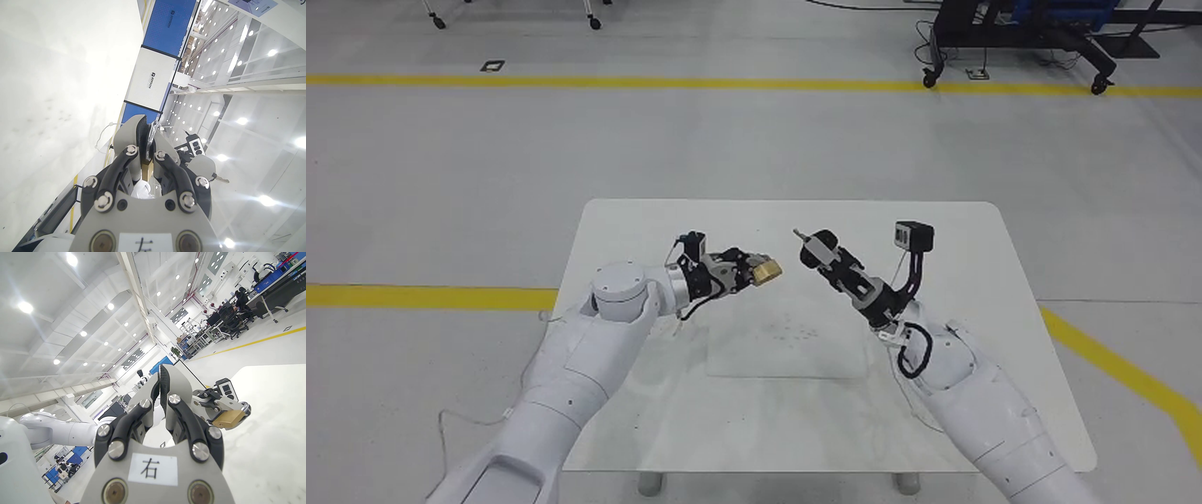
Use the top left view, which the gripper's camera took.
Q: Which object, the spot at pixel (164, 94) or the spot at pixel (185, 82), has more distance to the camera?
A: The spot at pixel (185, 82) is deeper.
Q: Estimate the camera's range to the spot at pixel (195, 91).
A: Close to 730.3 cm.
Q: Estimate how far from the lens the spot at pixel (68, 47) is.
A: About 16.4 cm.
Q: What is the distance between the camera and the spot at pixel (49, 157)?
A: About 21.3 cm.
